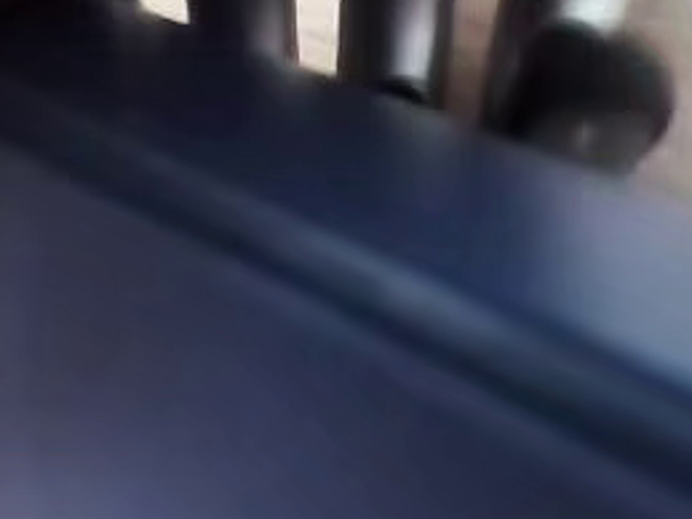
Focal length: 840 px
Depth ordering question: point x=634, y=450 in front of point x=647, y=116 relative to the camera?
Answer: Yep
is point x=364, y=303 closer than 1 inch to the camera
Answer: Nope
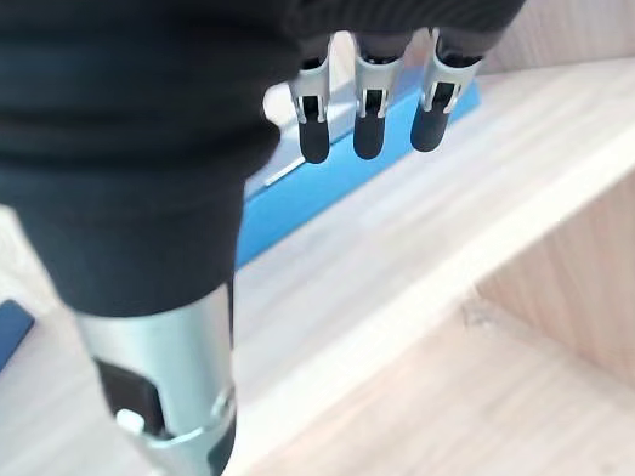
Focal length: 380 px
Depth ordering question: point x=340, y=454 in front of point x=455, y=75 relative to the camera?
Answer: Nope
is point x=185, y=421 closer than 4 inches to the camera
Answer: Yep
